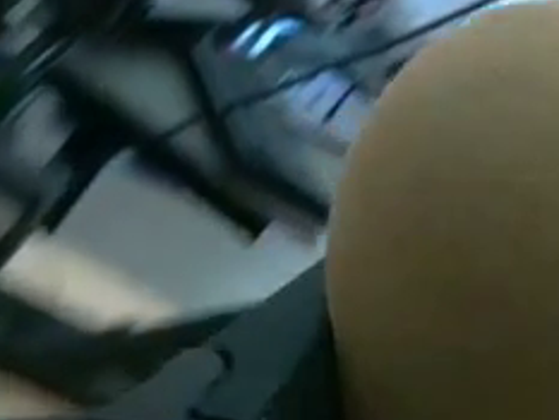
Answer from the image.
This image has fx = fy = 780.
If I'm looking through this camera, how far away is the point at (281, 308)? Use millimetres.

88 millimetres

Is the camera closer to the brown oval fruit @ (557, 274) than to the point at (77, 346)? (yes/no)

yes

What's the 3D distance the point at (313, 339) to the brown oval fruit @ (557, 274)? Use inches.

1.0 inches

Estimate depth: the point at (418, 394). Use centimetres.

7.4 centimetres

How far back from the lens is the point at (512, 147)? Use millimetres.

70 millimetres

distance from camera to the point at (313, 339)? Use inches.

3.1 inches

